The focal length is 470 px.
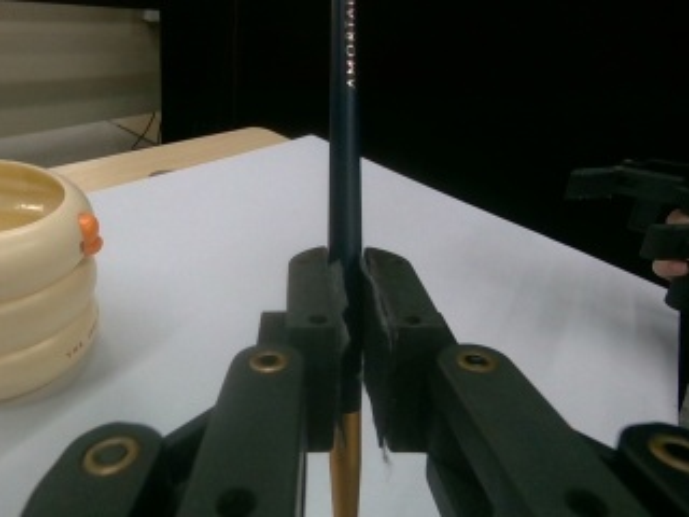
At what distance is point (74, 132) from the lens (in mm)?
1739

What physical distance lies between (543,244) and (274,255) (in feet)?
1.084

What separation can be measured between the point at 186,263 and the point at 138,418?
0.490ft

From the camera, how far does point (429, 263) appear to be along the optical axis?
0.463 m

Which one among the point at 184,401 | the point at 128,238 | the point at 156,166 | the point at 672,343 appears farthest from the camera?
the point at 156,166

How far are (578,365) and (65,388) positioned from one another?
36.8 centimetres

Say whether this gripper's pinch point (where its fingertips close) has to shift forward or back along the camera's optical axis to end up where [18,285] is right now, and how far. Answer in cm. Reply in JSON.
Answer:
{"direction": "forward", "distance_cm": 8.3}

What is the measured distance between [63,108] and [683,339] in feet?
5.688

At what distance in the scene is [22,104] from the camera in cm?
136.5

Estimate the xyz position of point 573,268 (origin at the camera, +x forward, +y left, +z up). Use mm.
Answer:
(532, -248, -11)

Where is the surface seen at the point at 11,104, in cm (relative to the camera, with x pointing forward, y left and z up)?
(133.4, 102.0, 47.4)

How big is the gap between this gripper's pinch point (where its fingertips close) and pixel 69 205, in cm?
17.5

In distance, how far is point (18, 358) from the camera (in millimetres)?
218

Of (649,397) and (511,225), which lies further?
(511,225)

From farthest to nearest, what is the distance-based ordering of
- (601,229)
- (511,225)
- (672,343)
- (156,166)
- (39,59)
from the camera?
(39,59)
(601,229)
(511,225)
(156,166)
(672,343)

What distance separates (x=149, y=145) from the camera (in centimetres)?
201.1

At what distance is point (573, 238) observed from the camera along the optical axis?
1.050 metres

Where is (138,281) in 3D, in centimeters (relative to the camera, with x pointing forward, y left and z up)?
(33.4, 15.3, -1.7)

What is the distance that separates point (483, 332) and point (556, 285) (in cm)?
14.3

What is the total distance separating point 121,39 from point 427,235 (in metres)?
1.575

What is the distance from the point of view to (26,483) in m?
0.200

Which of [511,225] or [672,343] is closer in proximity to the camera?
[672,343]

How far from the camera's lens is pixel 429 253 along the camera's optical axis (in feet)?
1.582

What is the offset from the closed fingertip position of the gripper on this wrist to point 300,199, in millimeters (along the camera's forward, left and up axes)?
(400, 49, 73)

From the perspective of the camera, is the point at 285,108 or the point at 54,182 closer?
the point at 54,182

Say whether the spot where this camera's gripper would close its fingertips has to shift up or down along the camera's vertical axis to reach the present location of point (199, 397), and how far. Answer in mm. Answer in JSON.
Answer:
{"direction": "down", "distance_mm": 74}

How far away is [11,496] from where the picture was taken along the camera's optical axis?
19.4 centimetres
